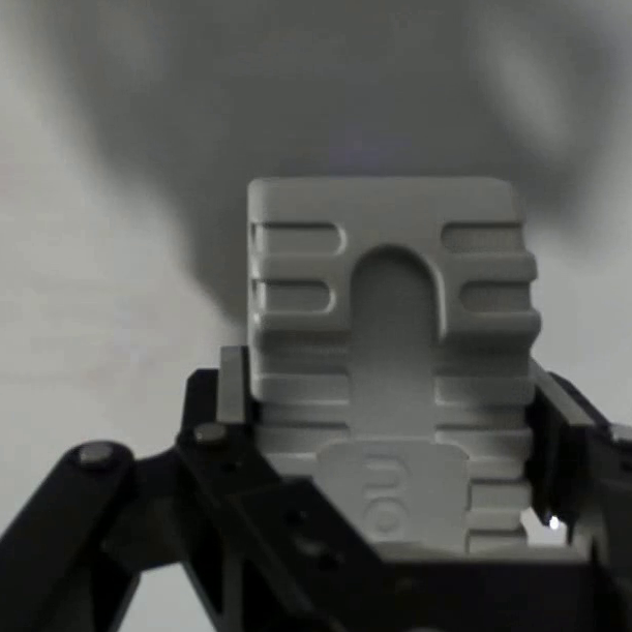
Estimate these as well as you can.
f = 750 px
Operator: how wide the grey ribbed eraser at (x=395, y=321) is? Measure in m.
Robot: 0.054 m
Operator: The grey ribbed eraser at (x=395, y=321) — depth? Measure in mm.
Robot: 146 mm
